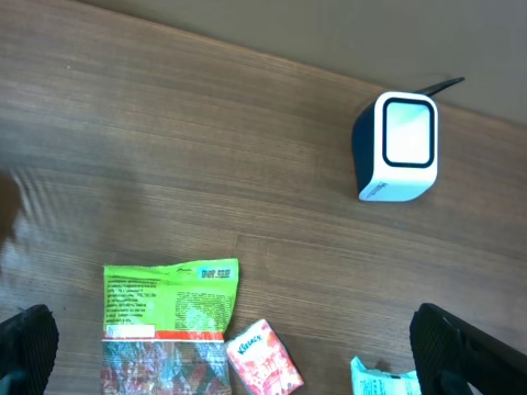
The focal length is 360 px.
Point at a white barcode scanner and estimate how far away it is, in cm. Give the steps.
Location: (394, 131)
Opposite edges: (354, 123), (437, 146)
Apparent span = sqrt((437 - 354)^2 + (146 - 123)^2) = 86 px
Real span: about 10.5 cm
Distance from the camera = focal length * real span / apparent span = 360 * 10.5 / 86 = 44.0 cm
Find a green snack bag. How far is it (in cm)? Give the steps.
Location: (170, 302)
Opposite edges: (103, 324), (225, 327)
Apparent span = sqrt((225 - 103)^2 + (327 - 324)^2) = 122 px
Real span: about 12.1 cm
Distance from the camera = focal length * real span / apparent span = 360 * 12.1 / 122 = 35.7 cm
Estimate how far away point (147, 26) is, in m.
0.509
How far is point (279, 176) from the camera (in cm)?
46.7
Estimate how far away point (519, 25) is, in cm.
42.2
